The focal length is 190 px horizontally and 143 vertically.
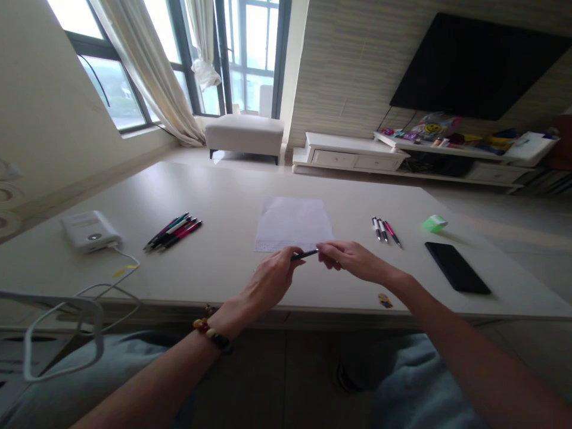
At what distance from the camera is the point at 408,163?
69.62 inches

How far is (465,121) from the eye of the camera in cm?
168.4

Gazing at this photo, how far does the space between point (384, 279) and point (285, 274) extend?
0.139 meters

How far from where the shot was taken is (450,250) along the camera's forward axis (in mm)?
494

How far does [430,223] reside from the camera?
566mm

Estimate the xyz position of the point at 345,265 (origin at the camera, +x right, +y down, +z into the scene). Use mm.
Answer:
(88, 99, 275)

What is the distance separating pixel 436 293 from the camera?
401 mm

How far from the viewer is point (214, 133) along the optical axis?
5.184ft

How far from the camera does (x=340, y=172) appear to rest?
1.938m

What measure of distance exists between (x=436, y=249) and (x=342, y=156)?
1350 mm

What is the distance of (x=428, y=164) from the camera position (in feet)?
5.919

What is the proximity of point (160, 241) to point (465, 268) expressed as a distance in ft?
2.387

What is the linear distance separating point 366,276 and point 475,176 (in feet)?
8.356

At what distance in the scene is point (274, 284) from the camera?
10.91 inches

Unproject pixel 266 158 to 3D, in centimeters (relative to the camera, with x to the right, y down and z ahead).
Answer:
(-20.1, -78.9, 199.5)

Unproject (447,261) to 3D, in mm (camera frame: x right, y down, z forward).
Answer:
(409, 157, 465)
